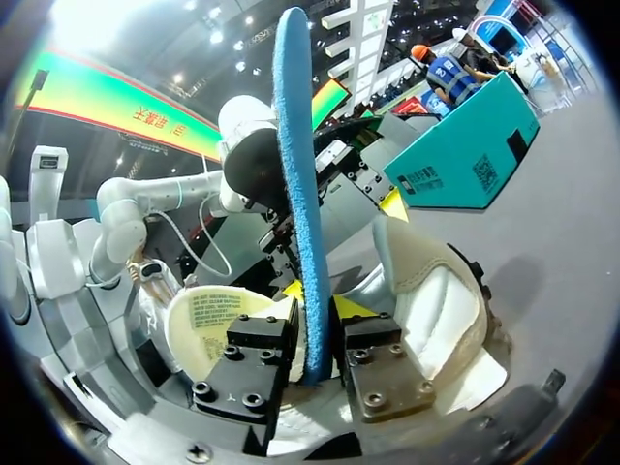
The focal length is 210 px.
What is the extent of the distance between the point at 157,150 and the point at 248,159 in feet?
20.97

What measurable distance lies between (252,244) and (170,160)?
4460 millimetres

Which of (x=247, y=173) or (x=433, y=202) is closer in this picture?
(x=247, y=173)

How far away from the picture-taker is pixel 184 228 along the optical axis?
470.3cm

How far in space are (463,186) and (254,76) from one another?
6.37 m

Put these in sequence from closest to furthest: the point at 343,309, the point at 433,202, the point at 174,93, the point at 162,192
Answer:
the point at 343,309
the point at 433,202
the point at 162,192
the point at 174,93

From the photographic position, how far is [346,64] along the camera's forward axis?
5.58 m

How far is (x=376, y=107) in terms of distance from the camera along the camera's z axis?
644.6cm

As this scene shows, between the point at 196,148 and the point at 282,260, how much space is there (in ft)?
20.41

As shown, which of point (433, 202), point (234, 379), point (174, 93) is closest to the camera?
point (234, 379)

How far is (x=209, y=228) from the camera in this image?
304.3cm

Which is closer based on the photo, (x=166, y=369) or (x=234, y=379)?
(x=234, y=379)

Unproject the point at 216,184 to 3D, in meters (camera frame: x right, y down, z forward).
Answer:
(-0.320, -0.131, 0.625)

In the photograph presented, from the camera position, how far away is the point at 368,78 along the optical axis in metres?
6.18

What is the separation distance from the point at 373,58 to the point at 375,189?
27.792 feet

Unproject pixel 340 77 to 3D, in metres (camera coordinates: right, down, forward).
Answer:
(1.036, -5.401, 6.115)

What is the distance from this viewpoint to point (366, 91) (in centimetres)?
630.9

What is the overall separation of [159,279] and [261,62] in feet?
19.64

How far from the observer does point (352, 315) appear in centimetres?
8.8

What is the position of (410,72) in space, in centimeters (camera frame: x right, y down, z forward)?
(399.6, -618.9, 597.5)

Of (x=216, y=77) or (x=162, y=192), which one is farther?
(x=216, y=77)

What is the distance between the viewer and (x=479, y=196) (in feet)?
0.73

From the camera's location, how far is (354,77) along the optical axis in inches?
242.86
